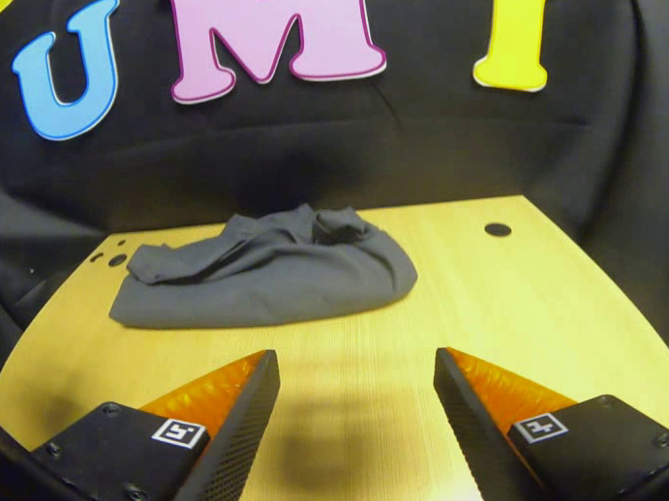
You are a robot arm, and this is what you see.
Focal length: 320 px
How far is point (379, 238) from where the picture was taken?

45.2 cm

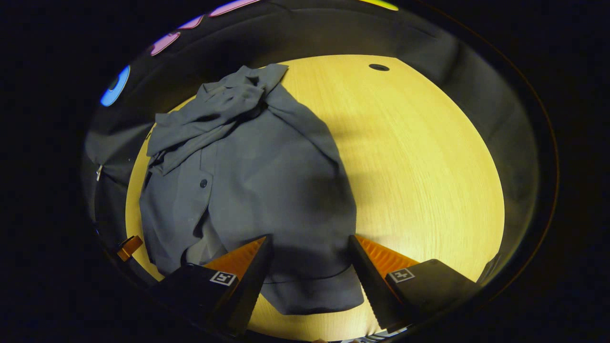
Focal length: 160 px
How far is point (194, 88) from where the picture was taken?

35.9 cm

